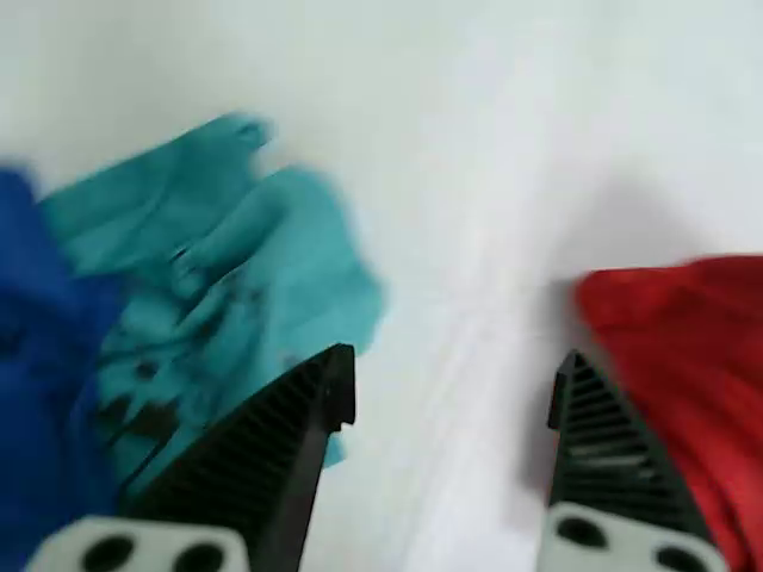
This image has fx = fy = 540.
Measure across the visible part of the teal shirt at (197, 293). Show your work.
Actual span ≈ 12.9 cm
Edge pixels: (106, 337), (347, 221)
Span in pixels = sqrt((347 - 106)^2 + (337 - 221)^2) = 267 px
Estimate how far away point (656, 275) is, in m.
0.236
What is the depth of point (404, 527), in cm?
25.4
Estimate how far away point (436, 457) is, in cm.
25.4
